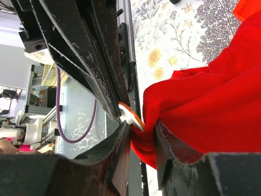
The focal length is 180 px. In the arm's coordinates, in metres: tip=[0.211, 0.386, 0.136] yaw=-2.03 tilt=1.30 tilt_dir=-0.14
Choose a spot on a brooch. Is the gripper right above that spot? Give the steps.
Brooch: at (131, 117)
Spot straight below the gripper: (218, 131)
Gap right in the picture ≈ 0.013 m (as if seen from straight overhead; perspective puts the point's pixel left of the landing spot)
Gap up in the picture ≈ 0.000 m
Picture right, in the arm's axes = (cos(yaw), sin(yaw)) = (cos(-2.03), sin(-2.03)) = (-0.443, -0.896)
Picture up, in the arm's axes = (-sin(yaw), cos(yaw)) = (0.896, -0.443)
Move = gap right × picture right + gap up × picture up = 0.013 × (-0.443, -0.896) + 0.000 × (0.896, -0.443) = (-0.006, -0.012) m
Target = tip + move = (0.211, 0.386) + (-0.006, -0.012) = (0.205, 0.374) m
Distance to move = √((-0.006)² + (-0.012)²) = 0.013 m
Lined up (within 0.02 m)? 0.013 < 0.02, so yes
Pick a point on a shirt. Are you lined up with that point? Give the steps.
Shirt: at (229, 94)
Spot straight below the gripper: (218, 131)
Gap right in the picture ≈ 0.058 m
Gap up in the picture ≈ 0.019 m
Picture right, in the arm's axes = (cos(yaw), sin(yaw)) = (cos(-2.03), sin(-2.03)) = (-0.443, -0.896)
Picture up, in the arm's axes = (-sin(yaw), cos(yaw)) = (0.896, -0.443)
Move = gap right × picture right + gap up × picture up = 0.058 × (-0.443, -0.896) + 0.019 × (0.896, -0.443) = (-0.009, -0.060) m
Target = tip + move = (0.211, 0.386) + (-0.009, -0.060) = (0.202, 0.326) m
Distance to move = √((-0.009)² + (-0.060)²) = 0.061 m
Lined up (within 0.02 m)? 0.061 ≥ 0.02, so no
